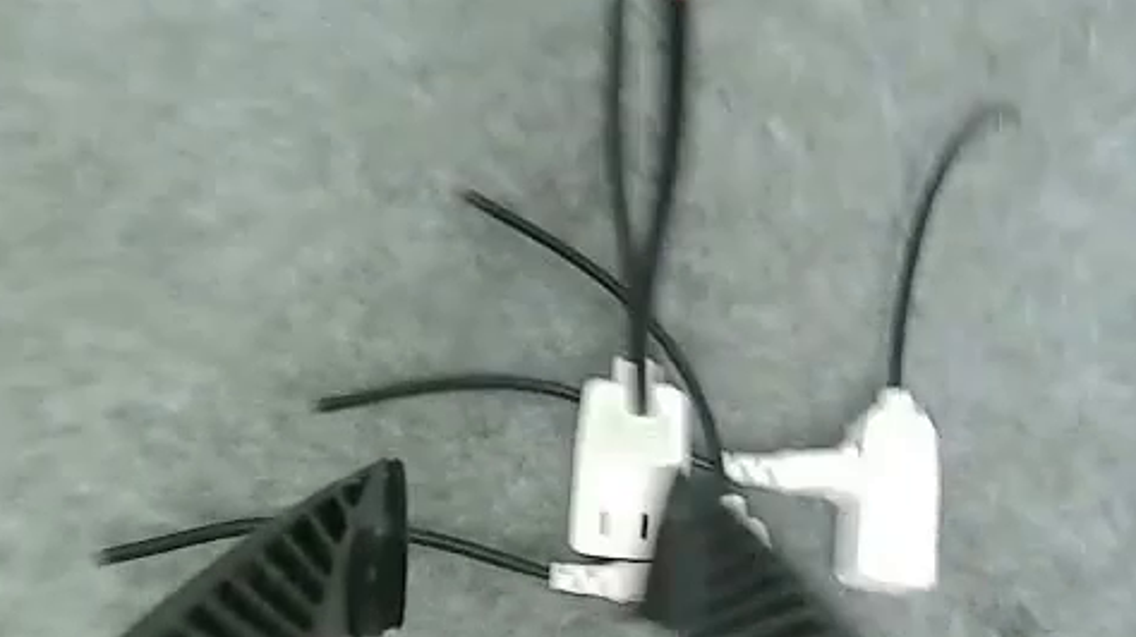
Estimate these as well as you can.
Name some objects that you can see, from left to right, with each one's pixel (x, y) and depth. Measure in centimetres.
black wire: [161, 544]; 30.0 cm
black wire: [986, 116]; 36.7 cm

